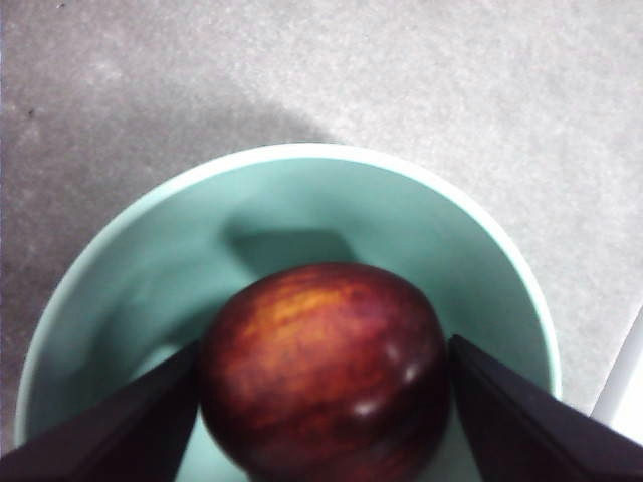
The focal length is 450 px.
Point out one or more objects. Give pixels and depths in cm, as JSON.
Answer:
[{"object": "bowl", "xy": [302, 162], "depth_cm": 10.3}, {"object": "plum", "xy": [324, 371], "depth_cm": 9.2}]

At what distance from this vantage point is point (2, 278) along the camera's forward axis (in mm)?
139

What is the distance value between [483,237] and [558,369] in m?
0.038

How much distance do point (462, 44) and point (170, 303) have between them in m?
0.138

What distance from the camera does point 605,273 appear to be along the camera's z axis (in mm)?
184

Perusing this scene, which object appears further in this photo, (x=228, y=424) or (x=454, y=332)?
(x=454, y=332)

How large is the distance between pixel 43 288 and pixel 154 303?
0.038 metres

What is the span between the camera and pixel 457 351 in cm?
11.3

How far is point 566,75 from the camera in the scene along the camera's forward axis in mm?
179

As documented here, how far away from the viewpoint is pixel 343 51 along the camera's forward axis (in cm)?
16.0

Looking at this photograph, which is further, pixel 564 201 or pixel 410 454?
pixel 564 201

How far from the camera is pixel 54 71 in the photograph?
0.464 feet

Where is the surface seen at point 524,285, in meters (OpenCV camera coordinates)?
(0.048, 0.011, 0.112)

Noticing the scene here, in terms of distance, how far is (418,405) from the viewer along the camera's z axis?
0.318 ft

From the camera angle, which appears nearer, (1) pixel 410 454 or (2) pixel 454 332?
(1) pixel 410 454

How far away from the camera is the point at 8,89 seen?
0.139 metres

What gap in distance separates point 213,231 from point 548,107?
0.136 metres

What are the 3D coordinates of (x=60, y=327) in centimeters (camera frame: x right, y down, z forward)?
(-5.5, 1.8, 9.4)
